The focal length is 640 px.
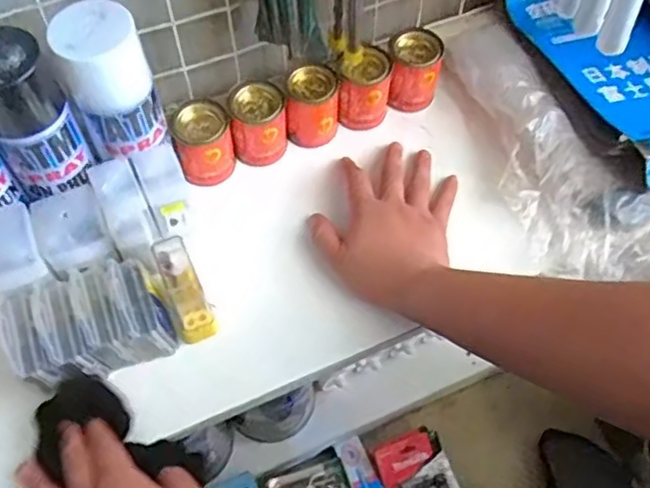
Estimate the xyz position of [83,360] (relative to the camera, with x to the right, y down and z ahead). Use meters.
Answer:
(-0.186, 0.089, 0.486)

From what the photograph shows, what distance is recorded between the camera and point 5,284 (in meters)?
0.50

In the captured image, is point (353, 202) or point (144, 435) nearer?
point (144, 435)

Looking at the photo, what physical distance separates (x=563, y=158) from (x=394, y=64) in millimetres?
186

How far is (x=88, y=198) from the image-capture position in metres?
0.52

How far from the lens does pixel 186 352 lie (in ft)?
1.81

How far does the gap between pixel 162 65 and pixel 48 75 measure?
0.532 feet

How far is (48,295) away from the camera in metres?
0.51

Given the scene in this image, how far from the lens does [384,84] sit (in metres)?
0.65

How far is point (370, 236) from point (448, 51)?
0.26 meters

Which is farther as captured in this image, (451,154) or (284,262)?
(451,154)

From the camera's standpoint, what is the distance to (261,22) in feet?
1.88

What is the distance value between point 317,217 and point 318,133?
9.7 cm

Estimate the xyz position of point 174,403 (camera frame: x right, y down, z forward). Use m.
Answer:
(-0.125, 0.132, 0.527)

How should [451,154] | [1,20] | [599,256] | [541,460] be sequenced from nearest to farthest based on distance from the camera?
[1,20]
[599,256]
[451,154]
[541,460]

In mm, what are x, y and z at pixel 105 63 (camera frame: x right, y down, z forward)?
(-161, -132, 464)

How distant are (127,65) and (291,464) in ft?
1.79

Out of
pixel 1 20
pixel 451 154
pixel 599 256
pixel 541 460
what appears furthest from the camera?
pixel 541 460

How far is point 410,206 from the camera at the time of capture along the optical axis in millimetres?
587

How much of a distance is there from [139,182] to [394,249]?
222 millimetres

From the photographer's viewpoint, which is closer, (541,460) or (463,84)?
(463,84)

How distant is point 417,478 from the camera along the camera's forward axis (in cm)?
81.4

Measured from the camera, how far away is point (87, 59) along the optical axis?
1.490ft
